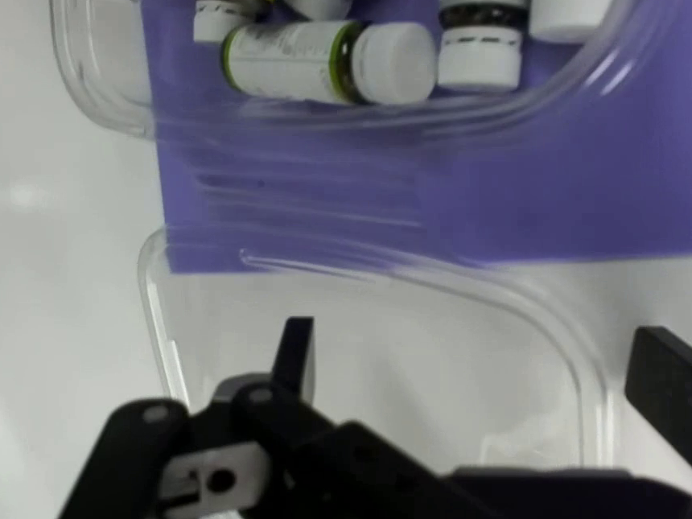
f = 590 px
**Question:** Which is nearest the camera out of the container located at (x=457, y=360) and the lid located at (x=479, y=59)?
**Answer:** The lid

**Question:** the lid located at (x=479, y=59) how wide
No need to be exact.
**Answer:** 21 mm

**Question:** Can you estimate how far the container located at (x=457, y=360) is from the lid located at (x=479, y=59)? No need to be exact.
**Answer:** 94 mm

